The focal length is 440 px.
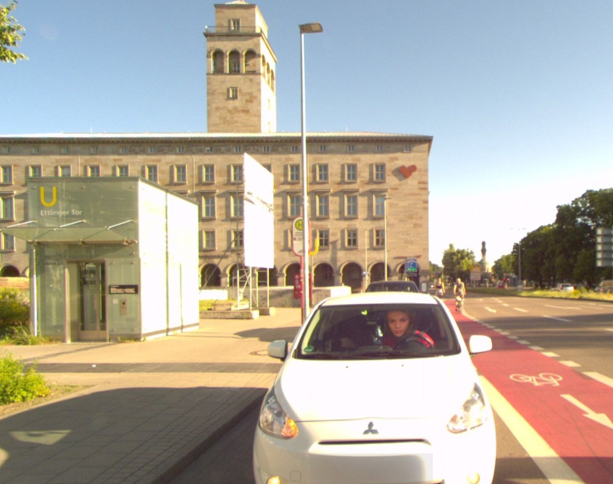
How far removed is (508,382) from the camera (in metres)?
6.52

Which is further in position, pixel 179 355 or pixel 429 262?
pixel 429 262

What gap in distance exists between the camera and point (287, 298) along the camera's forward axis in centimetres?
2880

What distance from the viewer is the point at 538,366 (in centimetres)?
755

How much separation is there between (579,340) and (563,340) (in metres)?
0.42

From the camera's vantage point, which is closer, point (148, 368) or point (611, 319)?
point (148, 368)

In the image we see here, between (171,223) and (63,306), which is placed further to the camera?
(171,223)

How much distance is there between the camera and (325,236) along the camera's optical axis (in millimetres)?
57363

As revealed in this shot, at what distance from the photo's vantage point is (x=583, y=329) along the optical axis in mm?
12410

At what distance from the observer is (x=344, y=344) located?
4664 mm

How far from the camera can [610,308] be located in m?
19.5

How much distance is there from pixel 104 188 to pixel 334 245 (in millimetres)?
44805

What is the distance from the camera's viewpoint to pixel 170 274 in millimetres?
14106

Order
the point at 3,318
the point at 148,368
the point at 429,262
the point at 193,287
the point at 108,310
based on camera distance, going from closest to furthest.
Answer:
the point at 148,368
the point at 108,310
the point at 193,287
the point at 3,318
the point at 429,262

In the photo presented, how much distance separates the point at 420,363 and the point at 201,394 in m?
3.96

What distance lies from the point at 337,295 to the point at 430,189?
29992 mm

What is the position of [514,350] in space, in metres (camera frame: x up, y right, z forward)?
(-2.54, 4.94, 9.51)

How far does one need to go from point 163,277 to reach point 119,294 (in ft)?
4.54

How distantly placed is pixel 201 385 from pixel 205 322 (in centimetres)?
1166

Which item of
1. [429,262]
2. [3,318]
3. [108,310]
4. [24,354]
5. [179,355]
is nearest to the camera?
[179,355]

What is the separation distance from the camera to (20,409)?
6.43 meters

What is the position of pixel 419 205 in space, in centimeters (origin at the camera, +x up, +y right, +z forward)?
(471, 1464, 5490)

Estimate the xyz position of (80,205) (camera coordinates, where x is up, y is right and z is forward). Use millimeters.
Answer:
(831, -5416, 13016)
